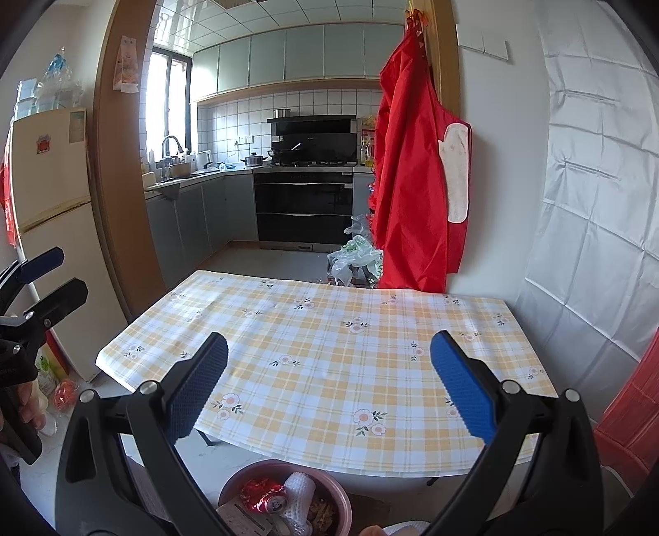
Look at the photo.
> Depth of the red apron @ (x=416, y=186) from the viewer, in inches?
Approx. 26.5 inches.
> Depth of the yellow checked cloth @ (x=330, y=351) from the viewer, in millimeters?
Approx. 588 millimeters.
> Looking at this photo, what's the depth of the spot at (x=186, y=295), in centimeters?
Approx. 79.0 centimeters.
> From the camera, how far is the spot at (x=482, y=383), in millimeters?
Approx. 71 millimeters.
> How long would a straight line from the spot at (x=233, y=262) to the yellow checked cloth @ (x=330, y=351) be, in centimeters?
Approx. 178.6 centimeters.
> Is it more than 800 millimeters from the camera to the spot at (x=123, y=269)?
Yes.
